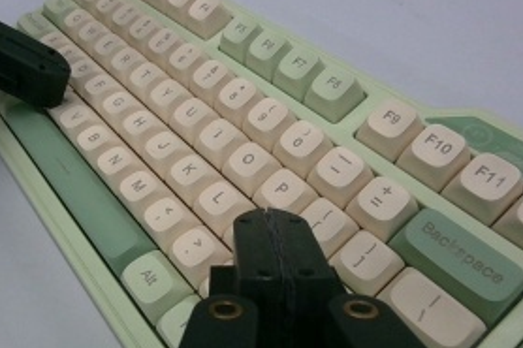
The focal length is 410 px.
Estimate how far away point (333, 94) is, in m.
0.157
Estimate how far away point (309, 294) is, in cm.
7.5
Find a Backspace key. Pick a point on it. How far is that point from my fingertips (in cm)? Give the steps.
Where the fingertips would meet: pixel (263, 240), depth ≈ 11.2 cm
Backspace key: pixel (458, 260), depth ≈ 11.7 cm
Ahead = object depth - fingertip depth = 11.7 - 11.2 = 0.5 cm
Right of the fingertips ≈ 5.7 cm
Down from the fingertips ≈ 0.6 cm
Distance = sqrt(ahead^2 + right^2 + down^2) = sqrt(0.5^2 + 5.7^2 + 0.6^2) = 5.8 cm
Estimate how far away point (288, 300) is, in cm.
7.5
